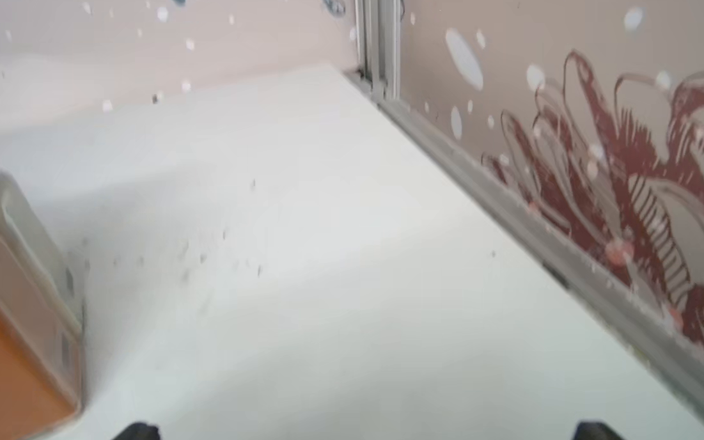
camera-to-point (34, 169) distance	34.8 cm
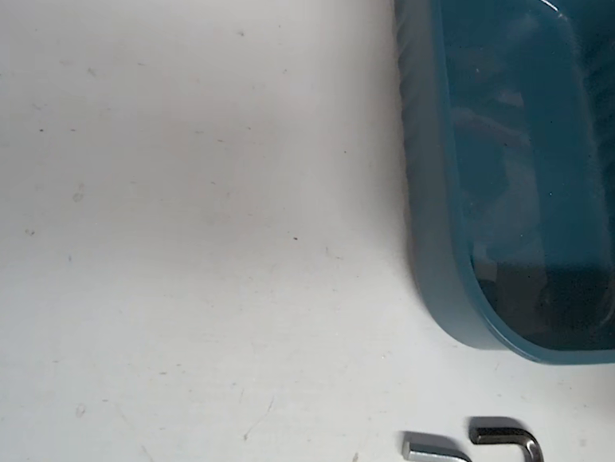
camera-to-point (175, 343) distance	24.1 cm
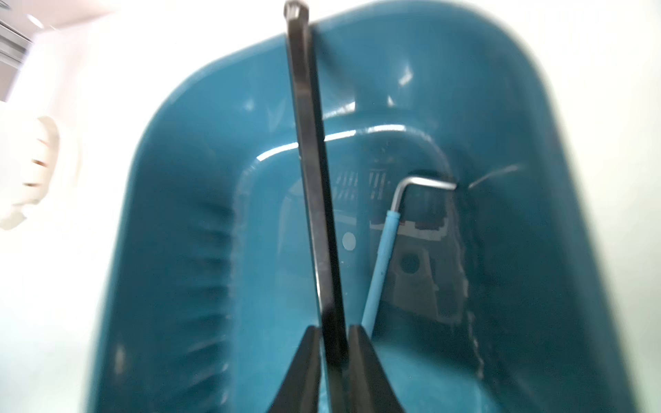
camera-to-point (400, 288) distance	12.2 cm
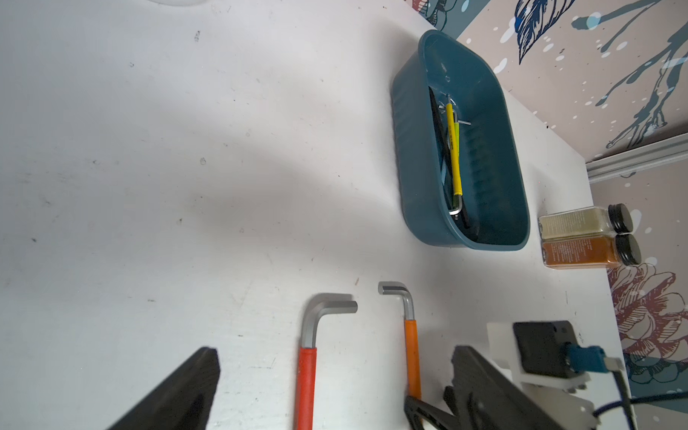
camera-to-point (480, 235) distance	34.6 cm
